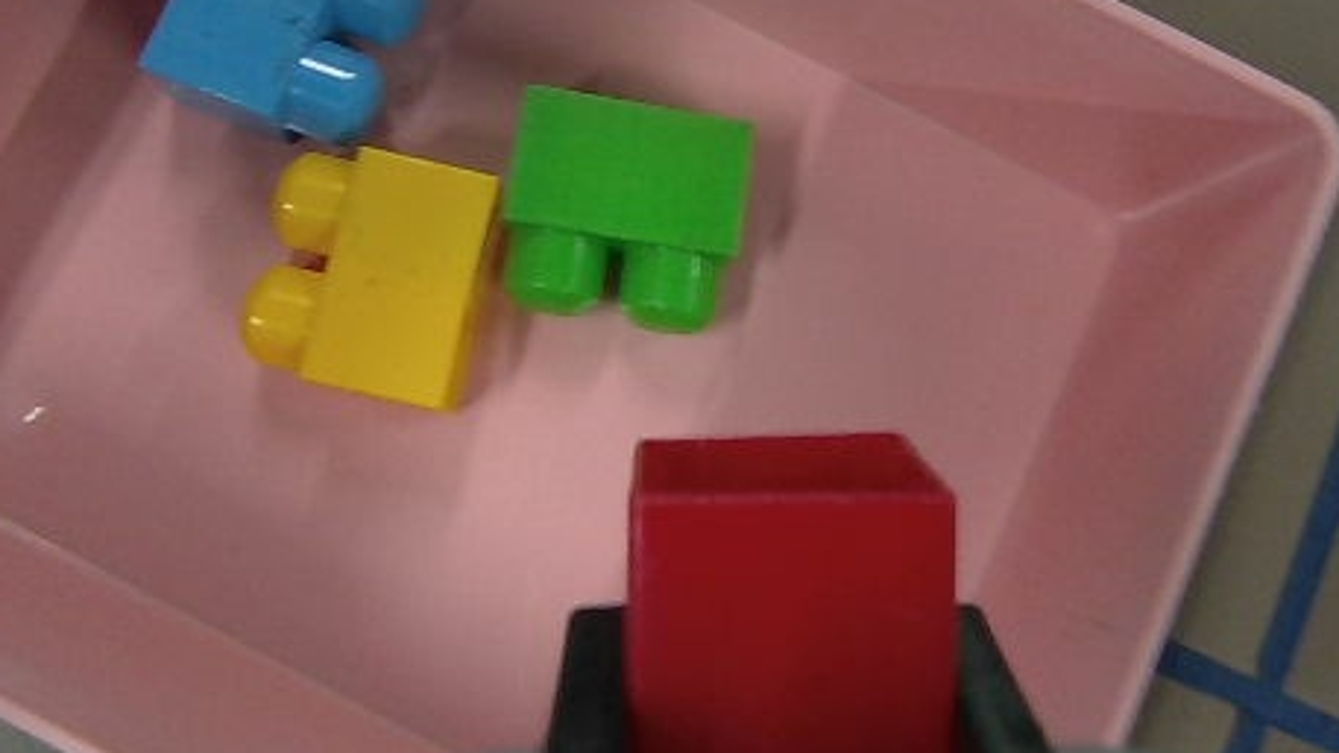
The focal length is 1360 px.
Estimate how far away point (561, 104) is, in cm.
36.7
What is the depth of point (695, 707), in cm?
13.3
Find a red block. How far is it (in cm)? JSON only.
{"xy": [789, 622], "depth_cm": 13.3}
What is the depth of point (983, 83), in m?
0.372
